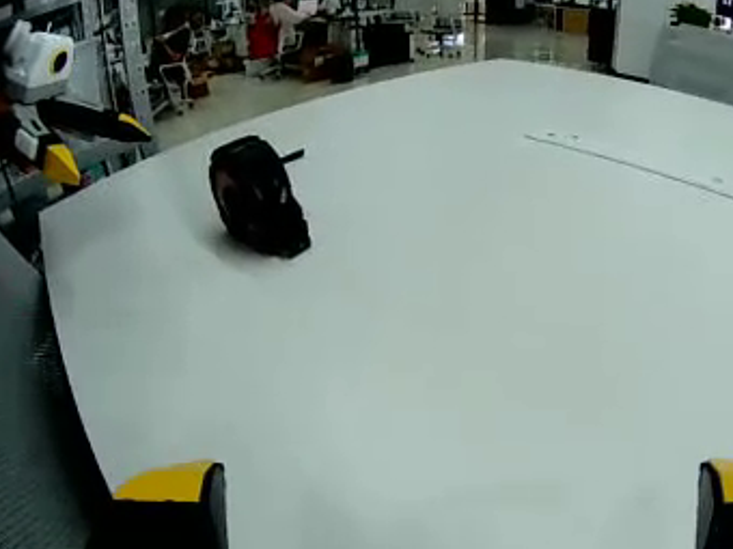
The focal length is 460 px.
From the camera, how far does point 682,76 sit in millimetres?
1218

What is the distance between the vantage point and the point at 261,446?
219 millimetres

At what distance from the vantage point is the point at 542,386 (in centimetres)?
22.7

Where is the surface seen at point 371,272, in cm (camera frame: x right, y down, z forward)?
(0.4, -0.2, 33.4)

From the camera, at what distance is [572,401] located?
214 mm

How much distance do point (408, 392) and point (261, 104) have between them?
13.341 ft

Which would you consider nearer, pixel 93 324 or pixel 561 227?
pixel 93 324

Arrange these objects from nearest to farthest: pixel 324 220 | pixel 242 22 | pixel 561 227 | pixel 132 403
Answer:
pixel 132 403 < pixel 561 227 < pixel 324 220 < pixel 242 22

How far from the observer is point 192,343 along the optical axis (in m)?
0.29

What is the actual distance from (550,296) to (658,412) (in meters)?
0.11

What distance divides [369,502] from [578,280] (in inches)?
8.29

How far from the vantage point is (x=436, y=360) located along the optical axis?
0.26m

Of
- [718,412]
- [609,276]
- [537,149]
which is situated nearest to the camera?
[718,412]

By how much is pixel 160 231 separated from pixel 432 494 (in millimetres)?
372

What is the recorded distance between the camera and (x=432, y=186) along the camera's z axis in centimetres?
44.7

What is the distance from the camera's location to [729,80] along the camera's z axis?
3.547 feet

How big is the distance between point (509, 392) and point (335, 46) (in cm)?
483.9

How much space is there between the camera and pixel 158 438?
0.23 m

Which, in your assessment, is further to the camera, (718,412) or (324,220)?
(324,220)

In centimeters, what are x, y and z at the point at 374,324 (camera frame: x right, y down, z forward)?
(0.4, 3.1, 28.7)

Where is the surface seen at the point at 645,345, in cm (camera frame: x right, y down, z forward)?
(16.6, 4.5, 23.5)

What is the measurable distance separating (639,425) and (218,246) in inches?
13.75

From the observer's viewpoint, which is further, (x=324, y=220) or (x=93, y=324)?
(x=324, y=220)
